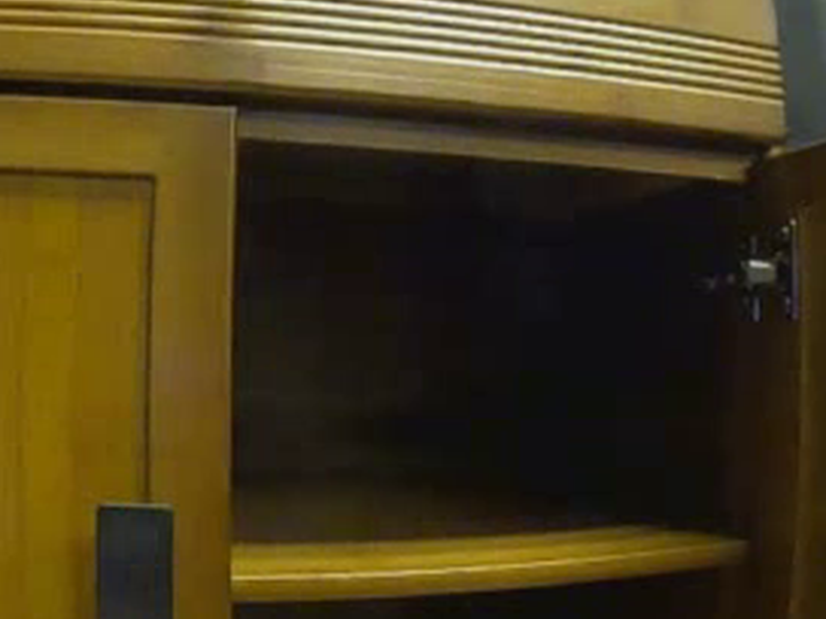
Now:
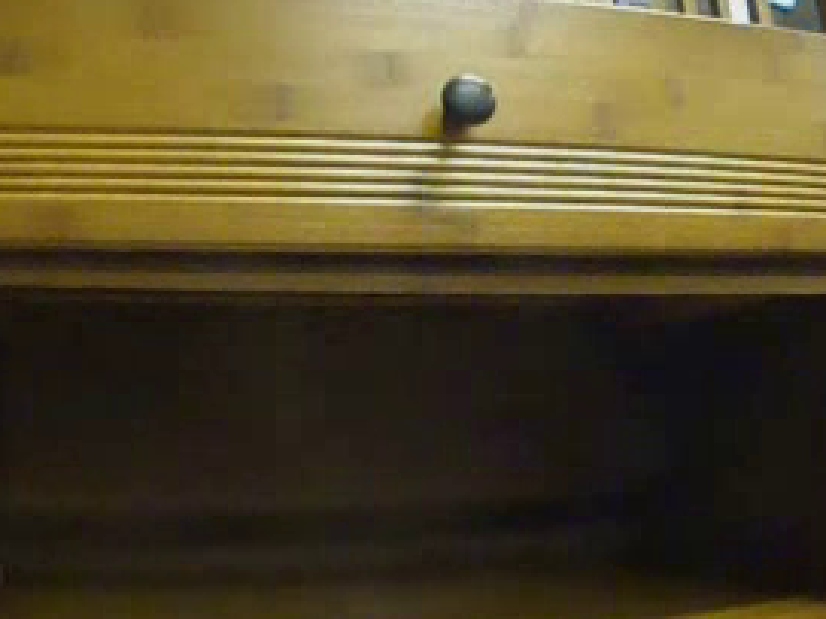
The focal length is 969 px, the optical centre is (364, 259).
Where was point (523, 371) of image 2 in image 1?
[381, 273]
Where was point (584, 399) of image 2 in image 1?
[446, 305]
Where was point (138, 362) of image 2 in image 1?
out of view
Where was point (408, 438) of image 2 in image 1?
[254, 336]
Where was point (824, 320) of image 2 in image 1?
[694, 220]
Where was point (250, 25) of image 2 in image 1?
out of view
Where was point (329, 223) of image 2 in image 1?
[107, 54]
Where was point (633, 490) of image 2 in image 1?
[495, 406]
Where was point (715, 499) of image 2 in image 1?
[574, 414]
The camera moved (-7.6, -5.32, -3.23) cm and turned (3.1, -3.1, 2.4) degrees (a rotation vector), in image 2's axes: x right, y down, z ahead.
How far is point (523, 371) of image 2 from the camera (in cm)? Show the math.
Match in image 1: (381, 273)
Lens distortion: too large to triangulate
Depth by eye ≈ 79.0 cm
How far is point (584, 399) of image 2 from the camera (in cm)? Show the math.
Match in image 1: (446, 305)
Lens distortion: too large to triangulate
Depth by eye ≈ 79.3 cm
